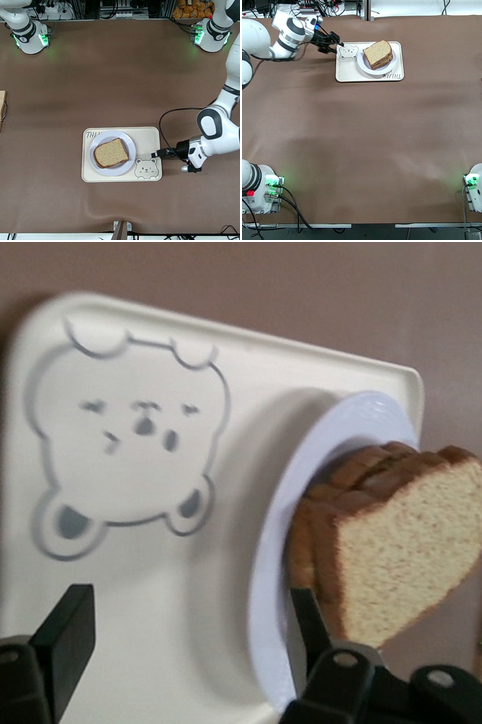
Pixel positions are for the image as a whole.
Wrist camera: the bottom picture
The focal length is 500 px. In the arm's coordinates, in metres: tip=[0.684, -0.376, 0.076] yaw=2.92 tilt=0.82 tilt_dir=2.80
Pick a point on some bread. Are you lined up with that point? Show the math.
Bread: at (411, 543)
Going straight down, the gripper lands at: (70, 563)
Gap right in the picture ≈ 0.190 m
Gap up in the picture ≈ -0.030 m, ignoring height (the point only appears above the landing spot because of the viewpoint)
Picture right, in the arm's axes = (cos(yaw), sin(yaw)) = (cos(2.92), sin(2.92)) = (-0.976, 0.220)
Picture up, in the arm's axes = (-sin(yaw), cos(yaw)) = (-0.220, -0.976)
Move = gap right × picture right + gap up × picture up = 0.190 × (-0.976, 0.220) + (-0.030) × (-0.220, -0.976) = (-0.179, 0.071) m
New position = tip + move = (0.684, -0.376) + (-0.179, 0.071) = (0.505, -0.305) m
Length of the move = √((-0.179)² + 0.071²) = 0.193 m
Lined up (within 0.02 m)? 0.193 ≥ 0.02, so no
